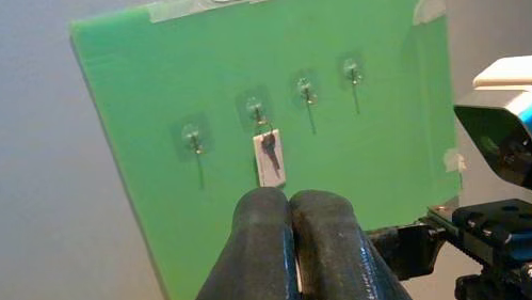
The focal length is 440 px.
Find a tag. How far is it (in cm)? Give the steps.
Position in the image: (267, 150)
Edge pixels: (255, 160), (282, 157)
Span in the image = √((282 - 255)² + (160 - 157)²) = 27 px
True span ≈ 3.9 cm
Depth = focal length × true span / span in the image = 440 × 3.9 / 27 = 63.6 cm
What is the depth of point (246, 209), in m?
0.093
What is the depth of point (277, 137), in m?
0.607
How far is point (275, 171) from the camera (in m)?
0.611
